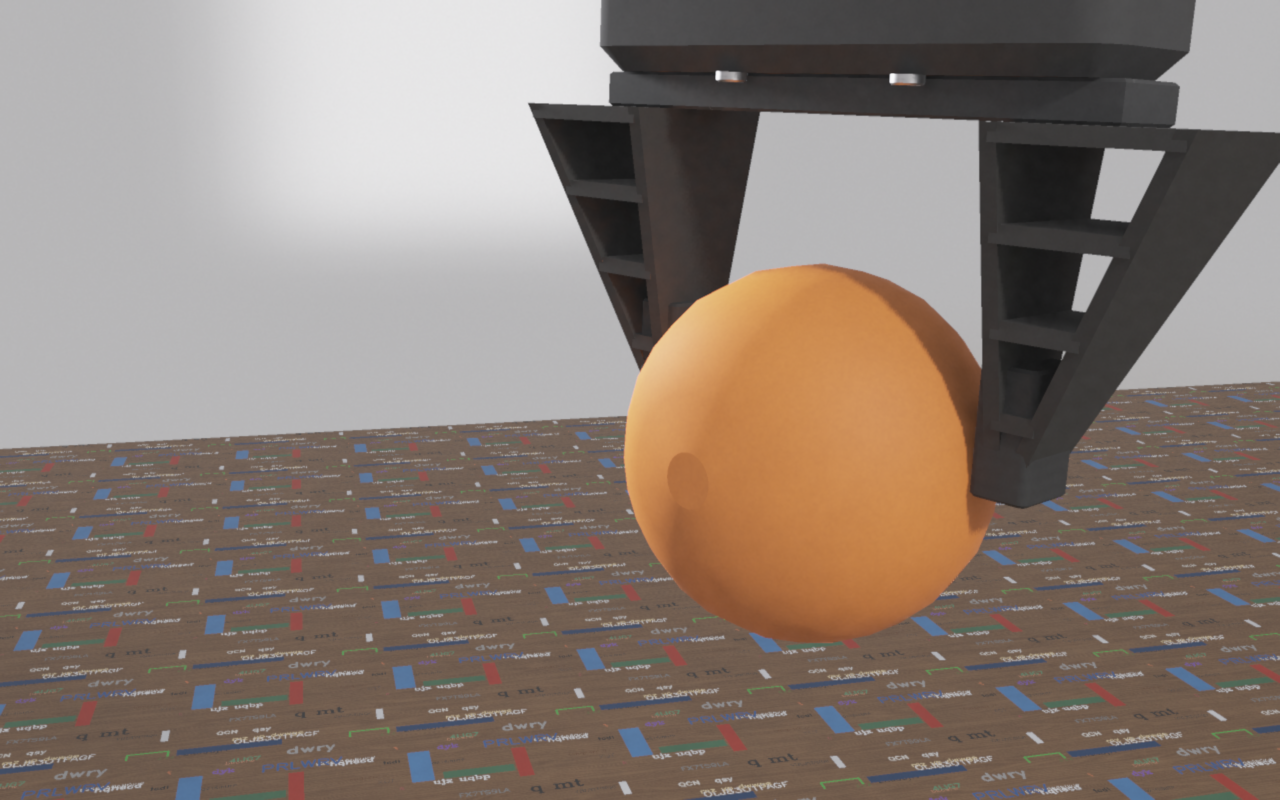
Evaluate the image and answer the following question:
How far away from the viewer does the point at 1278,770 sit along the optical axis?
213.5cm

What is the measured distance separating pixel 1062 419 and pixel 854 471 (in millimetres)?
29

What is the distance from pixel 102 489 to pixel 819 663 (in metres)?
2.189

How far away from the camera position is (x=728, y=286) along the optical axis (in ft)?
0.686

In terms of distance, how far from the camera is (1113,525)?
134.11 inches

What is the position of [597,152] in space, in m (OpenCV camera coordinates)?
(-0.008, -0.046, 0.246)

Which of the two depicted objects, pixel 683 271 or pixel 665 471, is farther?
pixel 683 271

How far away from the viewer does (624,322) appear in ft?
0.791

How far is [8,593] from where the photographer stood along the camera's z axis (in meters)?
2.899

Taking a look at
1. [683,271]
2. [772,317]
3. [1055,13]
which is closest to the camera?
[1055,13]

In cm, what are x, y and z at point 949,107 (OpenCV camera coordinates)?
(4.3, -4.1, 18.7)

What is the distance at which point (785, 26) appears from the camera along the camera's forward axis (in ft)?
0.653

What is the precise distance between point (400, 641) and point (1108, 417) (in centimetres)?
292.2

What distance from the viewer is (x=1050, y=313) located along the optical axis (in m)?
0.191

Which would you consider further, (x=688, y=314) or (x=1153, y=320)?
(x=688, y=314)

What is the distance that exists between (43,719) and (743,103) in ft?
7.908

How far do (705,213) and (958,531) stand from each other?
0.075m

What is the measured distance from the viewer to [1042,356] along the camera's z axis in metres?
0.192

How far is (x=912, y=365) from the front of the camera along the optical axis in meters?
0.192

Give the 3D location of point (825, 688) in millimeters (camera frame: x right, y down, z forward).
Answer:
(340, 529, 2434)

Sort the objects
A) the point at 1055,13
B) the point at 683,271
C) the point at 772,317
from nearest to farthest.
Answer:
the point at 1055,13, the point at 772,317, the point at 683,271

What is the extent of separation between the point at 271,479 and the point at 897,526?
378.4 centimetres

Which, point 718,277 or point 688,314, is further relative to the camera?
point 718,277
